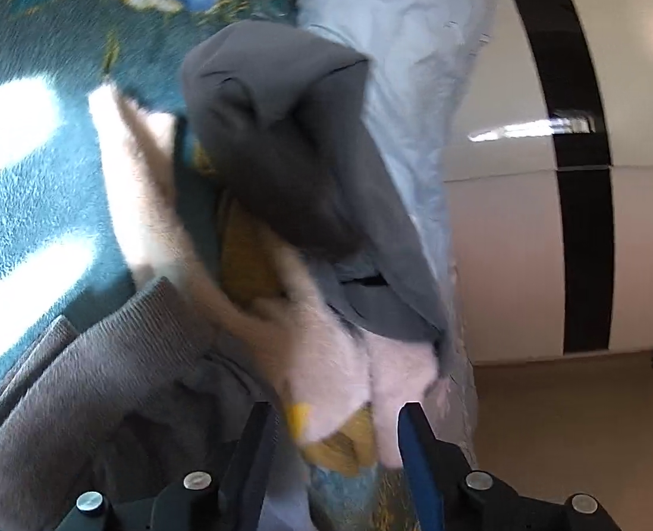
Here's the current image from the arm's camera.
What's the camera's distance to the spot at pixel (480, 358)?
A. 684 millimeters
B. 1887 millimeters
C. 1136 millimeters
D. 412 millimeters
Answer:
B
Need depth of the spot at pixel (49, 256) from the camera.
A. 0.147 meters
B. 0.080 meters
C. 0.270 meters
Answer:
A
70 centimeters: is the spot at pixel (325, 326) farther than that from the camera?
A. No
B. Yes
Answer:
A
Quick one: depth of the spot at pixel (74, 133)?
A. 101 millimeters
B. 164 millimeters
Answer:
B
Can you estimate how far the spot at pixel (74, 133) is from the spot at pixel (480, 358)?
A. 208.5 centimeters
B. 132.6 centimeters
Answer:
A
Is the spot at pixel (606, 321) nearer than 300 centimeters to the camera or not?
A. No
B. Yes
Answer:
B
